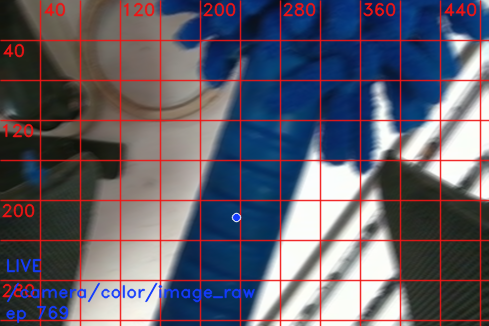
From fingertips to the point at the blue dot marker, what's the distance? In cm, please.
3.9 cm
